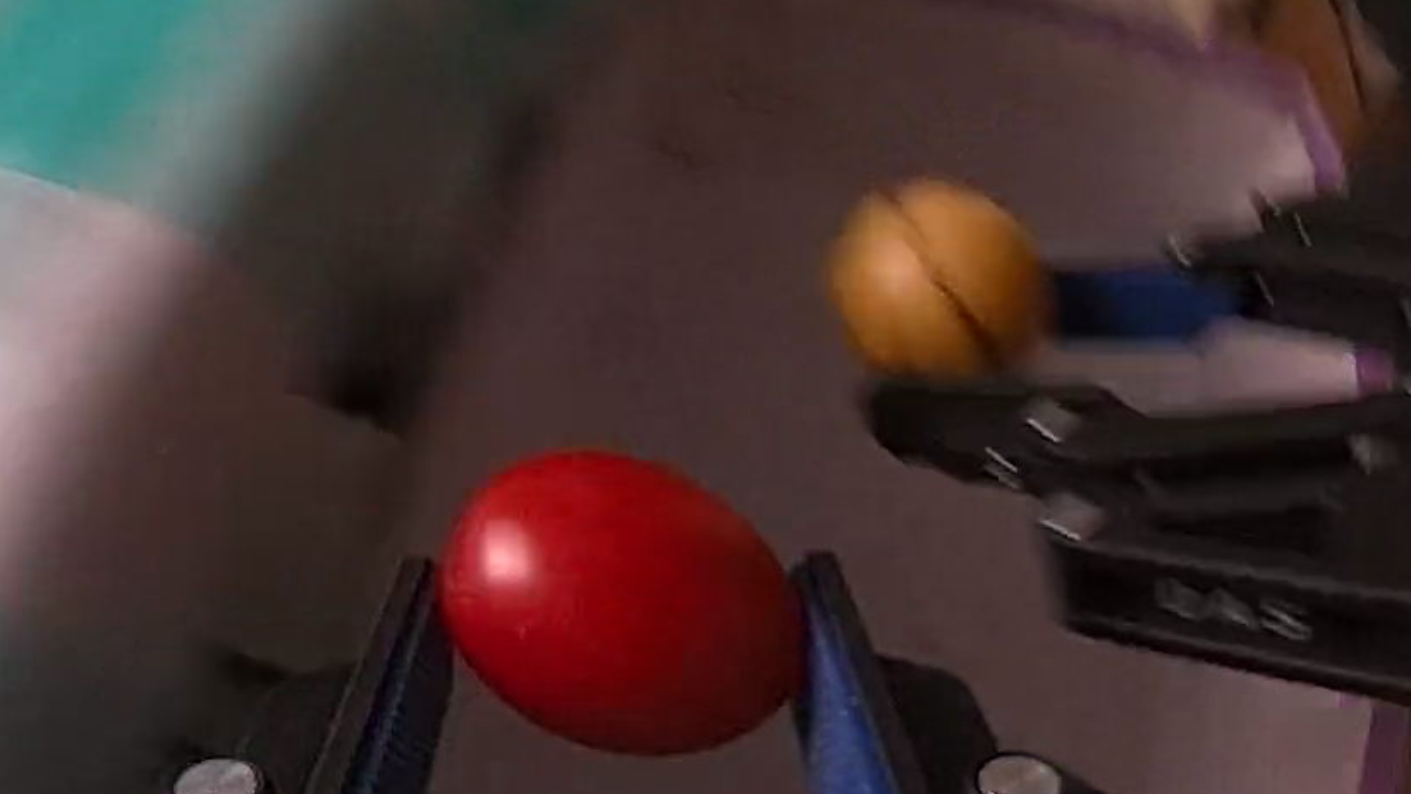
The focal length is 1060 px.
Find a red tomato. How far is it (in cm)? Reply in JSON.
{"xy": [604, 588], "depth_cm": 10.1}
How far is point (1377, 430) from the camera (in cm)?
11.5
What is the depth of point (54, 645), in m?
0.11
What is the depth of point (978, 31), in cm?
34.7
